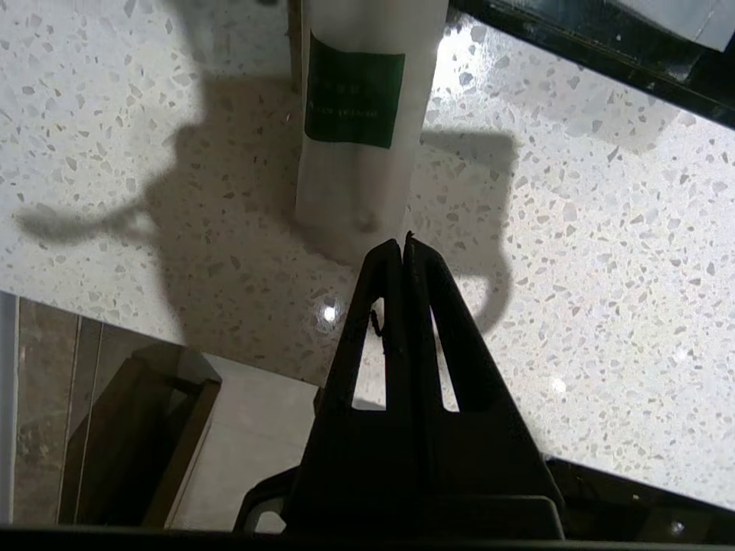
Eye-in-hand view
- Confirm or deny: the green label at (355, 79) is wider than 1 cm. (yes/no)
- yes
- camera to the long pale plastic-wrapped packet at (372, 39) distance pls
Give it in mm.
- 115 mm
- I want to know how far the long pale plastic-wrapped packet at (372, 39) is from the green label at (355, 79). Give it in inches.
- 0.4 in
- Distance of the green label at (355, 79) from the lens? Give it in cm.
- 12.2 cm
